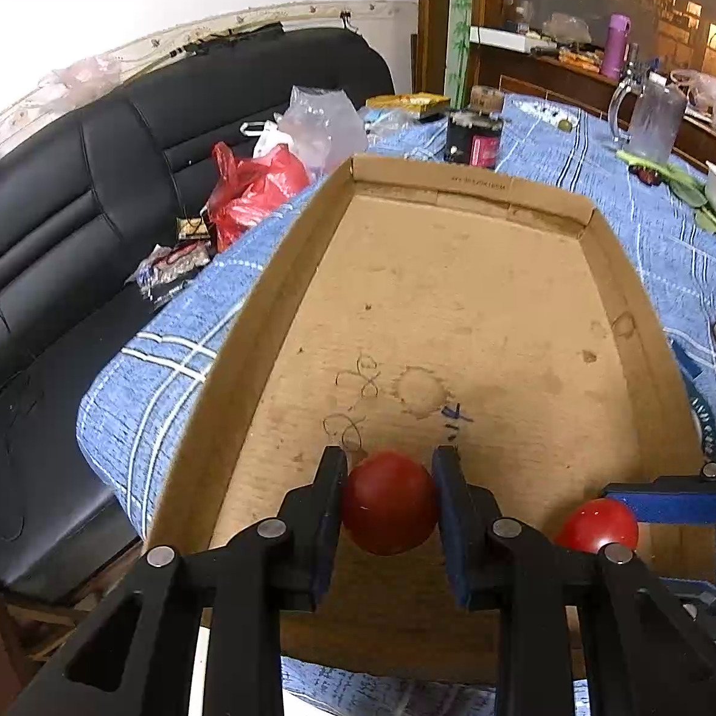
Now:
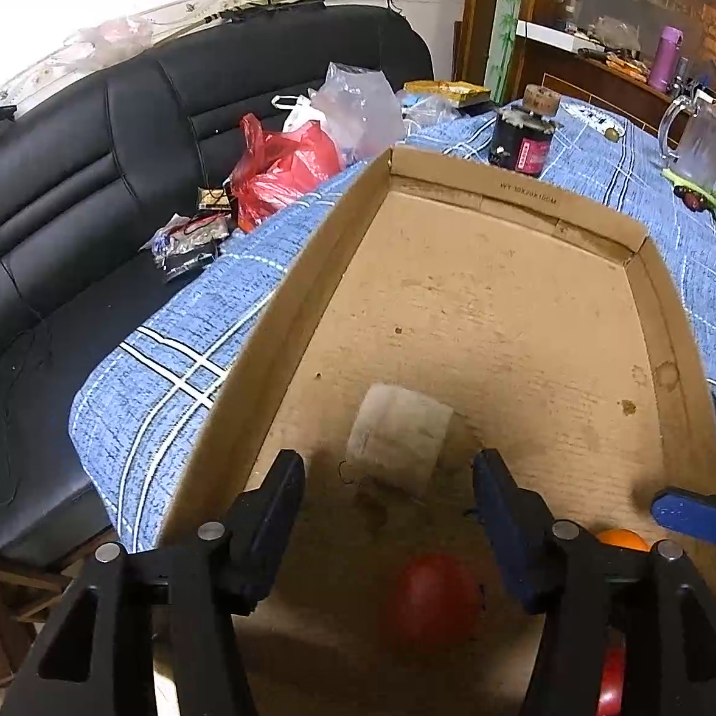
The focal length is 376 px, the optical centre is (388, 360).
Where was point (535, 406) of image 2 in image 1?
[496, 359]
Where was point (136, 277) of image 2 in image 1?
[125, 309]
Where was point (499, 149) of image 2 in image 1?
[453, 149]
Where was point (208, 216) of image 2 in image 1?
[189, 245]
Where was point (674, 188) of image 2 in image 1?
[629, 167]
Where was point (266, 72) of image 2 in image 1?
[233, 100]
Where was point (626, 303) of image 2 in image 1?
[580, 270]
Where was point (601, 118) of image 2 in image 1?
[555, 112]
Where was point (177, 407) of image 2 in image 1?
[179, 387]
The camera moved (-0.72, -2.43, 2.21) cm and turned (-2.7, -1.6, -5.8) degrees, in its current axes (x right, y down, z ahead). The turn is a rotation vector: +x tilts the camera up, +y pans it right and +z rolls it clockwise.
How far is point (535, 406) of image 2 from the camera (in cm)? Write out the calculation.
Same point in image 1: (496, 359)
Lens distortion: too large to triangulate
Depth by eye ≈ 16.2 cm
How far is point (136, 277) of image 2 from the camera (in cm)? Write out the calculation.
Same point in image 1: (125, 309)
Lens distortion: too large to triangulate
Depth by eye ≈ 67.8 cm
